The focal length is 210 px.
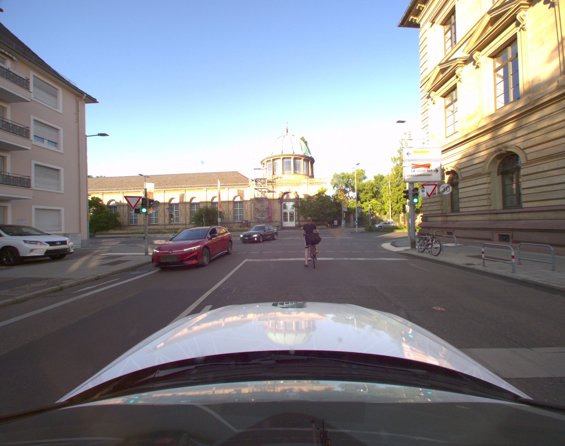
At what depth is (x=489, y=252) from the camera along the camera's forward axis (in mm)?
8667

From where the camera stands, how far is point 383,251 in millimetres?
11211

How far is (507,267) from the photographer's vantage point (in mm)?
6073

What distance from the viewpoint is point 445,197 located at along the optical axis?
43.7 feet

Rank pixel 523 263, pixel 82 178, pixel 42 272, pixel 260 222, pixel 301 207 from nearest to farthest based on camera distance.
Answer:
pixel 523 263
pixel 42 272
pixel 82 178
pixel 301 207
pixel 260 222

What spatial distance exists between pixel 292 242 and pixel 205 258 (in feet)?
29.7

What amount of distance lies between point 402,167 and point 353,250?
16.7 ft

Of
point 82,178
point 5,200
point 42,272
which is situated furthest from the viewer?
point 82,178

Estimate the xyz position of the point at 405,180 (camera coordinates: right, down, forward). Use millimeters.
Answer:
(6238, -2153, 11120)

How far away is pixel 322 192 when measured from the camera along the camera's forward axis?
40.6m

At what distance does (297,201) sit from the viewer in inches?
1750

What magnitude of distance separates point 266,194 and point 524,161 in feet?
122

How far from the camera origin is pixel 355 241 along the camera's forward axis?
55.3 ft

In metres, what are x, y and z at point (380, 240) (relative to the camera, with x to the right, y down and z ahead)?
(7.91, 1.54, 17.76)

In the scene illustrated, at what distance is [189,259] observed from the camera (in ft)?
25.2

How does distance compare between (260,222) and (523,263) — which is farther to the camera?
(260,222)

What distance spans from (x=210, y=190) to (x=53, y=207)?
3360 centimetres

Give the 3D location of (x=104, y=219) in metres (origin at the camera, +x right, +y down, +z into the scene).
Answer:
(-37.10, -0.45, 43.09)

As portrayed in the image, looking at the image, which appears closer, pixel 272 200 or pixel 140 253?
pixel 140 253

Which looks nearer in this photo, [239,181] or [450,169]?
[450,169]

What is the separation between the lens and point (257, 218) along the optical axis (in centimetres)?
4494

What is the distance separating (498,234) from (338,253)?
23.9 feet

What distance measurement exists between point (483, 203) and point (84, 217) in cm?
2526
